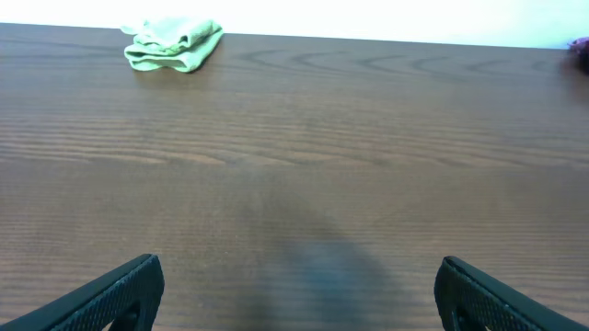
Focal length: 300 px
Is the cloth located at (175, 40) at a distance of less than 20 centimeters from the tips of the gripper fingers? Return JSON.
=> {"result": false}
